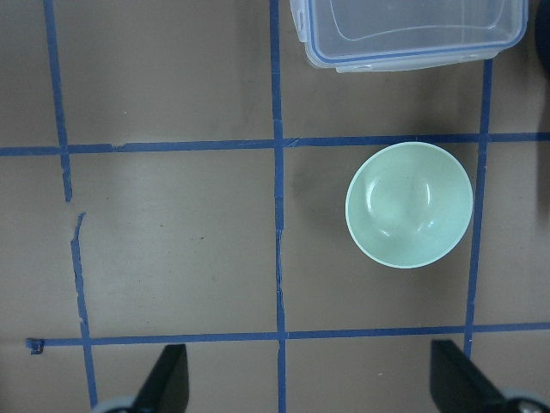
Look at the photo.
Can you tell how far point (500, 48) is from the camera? 37.2 centimeters
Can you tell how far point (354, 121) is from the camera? 45.7 centimeters
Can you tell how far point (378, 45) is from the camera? 37.3 centimeters
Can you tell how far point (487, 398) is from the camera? 11.0 centimeters
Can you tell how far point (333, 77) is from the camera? 44.7 centimeters
